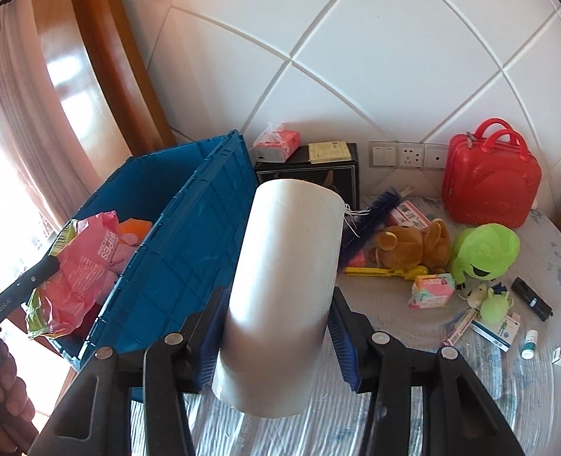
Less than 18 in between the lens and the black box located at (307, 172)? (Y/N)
N
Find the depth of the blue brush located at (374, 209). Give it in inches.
22.9 in
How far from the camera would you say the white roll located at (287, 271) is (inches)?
3.7 in
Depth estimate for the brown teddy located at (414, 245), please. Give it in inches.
17.3 in
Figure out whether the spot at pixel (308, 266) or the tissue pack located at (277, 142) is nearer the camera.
The spot at pixel (308, 266)
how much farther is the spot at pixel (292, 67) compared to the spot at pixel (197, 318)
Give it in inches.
17.7 in
